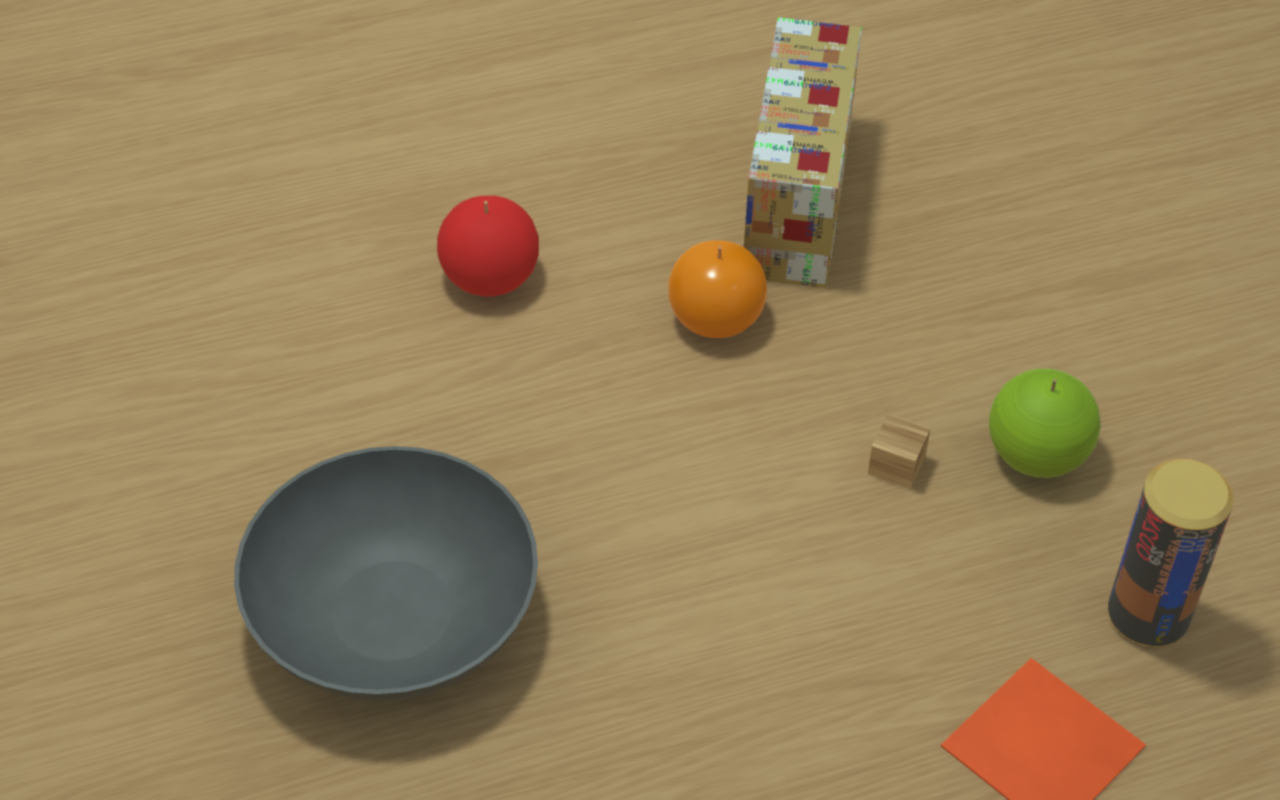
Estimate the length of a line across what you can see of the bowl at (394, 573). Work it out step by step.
Actual span ≈ 18.8 cm
Edges: (234, 573), (536, 573)
Span in the image = 536 - 234 = 302 px
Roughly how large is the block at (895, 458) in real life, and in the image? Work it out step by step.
Actual span ≈ 4.2 cm
Edges: (888, 480), (909, 421)
Span in the image = √((909 - 888)² + (480 - 421)²) = 63 px
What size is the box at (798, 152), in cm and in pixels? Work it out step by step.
Actual span ≈ 19.8 cm
Edges: (780, 282), (817, 22)
Span in the image = √((817 - 780)² + (282 - 22)²) = 263 px
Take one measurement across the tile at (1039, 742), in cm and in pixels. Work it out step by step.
Actual span ≈ 8.9 cm
Edges: (987, 701), (1101, 791)
Span in the image = √((1101 - 987)² + (791 - 701)²) = 145 px
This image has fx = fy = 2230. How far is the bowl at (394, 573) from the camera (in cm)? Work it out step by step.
Depth = focal length · actual span / span in the image = 2230 · 18.8 / 302 = 138.8 cm
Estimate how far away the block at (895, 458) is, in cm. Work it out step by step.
Depth = focal length · actual span / span in the image = 2230 · 4.2 / 63 = 148.7 cm
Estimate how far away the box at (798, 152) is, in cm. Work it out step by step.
Depth = focal length · actual span / span in the image = 2230 · 19.8 / 263 = 167.9 cm
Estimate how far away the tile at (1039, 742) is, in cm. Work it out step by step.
Depth = focal length · actual span / span in the image = 2230 · 8.9 / 145 = 136.9 cm
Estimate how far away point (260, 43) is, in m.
1.779
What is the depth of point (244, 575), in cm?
139.4
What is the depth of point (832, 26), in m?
1.647
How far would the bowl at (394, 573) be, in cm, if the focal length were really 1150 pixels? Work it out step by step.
Depth = focal length · actual span / span in the image = 1150 · 18.8 / 302 = 71.6 cm
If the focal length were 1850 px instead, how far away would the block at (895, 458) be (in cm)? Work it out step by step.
Depth = focal length · actual span / span in the image = 1850 · 4.2 / 63 = 123.3 cm
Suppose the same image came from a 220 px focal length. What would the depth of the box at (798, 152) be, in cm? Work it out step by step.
Depth = focal length · actual span / span in the image = 220 · 19.8 / 263 = 16.6 cm
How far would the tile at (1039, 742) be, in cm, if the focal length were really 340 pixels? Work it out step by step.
Depth = focal length · actual span / span in the image = 340 · 8.9 / 145 = 20.9 cm
